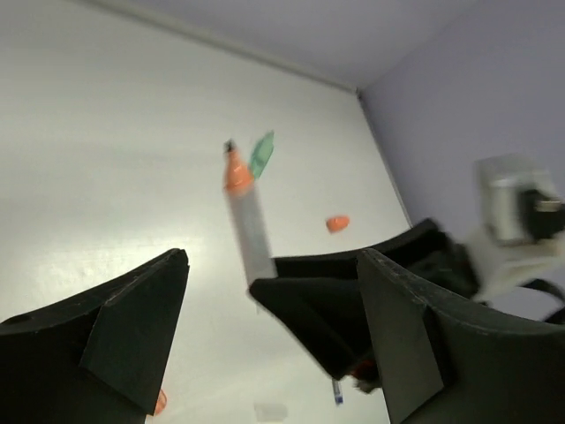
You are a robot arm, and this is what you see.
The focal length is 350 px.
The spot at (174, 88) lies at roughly 50.1 centimeters from the camera.
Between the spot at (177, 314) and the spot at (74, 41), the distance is 44.4 centimeters.
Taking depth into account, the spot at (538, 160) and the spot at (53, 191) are 81.5 centimeters apart.
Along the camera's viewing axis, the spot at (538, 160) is 67.9 centimeters out.
